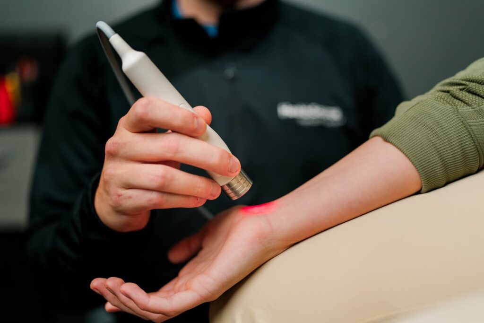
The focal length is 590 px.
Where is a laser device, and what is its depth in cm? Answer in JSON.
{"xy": [164, 92], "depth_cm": 47.2}
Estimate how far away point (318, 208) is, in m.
0.50
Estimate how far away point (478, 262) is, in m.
0.44
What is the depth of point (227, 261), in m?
0.48
